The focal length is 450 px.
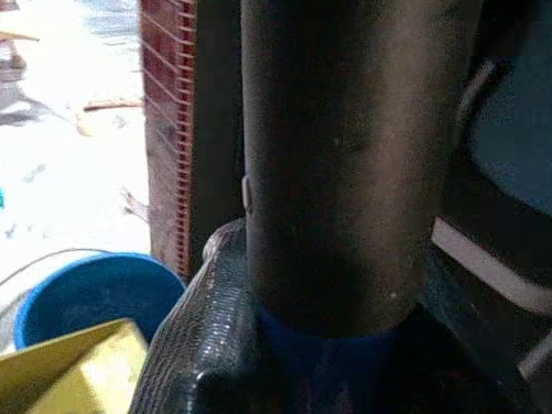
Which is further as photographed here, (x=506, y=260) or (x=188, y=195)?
(x=188, y=195)

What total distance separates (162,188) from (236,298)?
0.85 metres

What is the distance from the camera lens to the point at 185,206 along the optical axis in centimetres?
84.2

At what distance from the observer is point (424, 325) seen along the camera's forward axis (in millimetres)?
64

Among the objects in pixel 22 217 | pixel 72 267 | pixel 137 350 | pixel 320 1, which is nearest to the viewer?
pixel 320 1

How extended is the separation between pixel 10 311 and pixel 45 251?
0.18m

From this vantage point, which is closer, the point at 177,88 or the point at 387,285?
the point at 387,285

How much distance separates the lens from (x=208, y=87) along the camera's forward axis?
693 mm

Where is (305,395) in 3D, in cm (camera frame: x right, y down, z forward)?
(0.4, 2.7, 6.4)

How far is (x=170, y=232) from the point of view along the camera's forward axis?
918 millimetres

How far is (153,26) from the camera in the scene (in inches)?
27.07

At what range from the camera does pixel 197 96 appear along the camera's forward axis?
69.5cm

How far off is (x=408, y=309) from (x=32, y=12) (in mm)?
1617

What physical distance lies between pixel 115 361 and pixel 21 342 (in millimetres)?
161

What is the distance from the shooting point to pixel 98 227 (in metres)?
1.17

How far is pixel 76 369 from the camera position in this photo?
593 mm

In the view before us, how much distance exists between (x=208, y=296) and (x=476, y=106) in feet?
3.17

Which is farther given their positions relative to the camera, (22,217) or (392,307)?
(22,217)

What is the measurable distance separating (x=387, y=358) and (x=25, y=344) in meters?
0.74

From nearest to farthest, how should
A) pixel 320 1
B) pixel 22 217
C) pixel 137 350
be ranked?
pixel 320 1, pixel 137 350, pixel 22 217

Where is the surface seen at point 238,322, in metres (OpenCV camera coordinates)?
(-0.005, 0.016, 0.062)

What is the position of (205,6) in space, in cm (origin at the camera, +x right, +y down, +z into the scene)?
(-9.6, -27.5, 60.8)

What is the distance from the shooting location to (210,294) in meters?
0.07
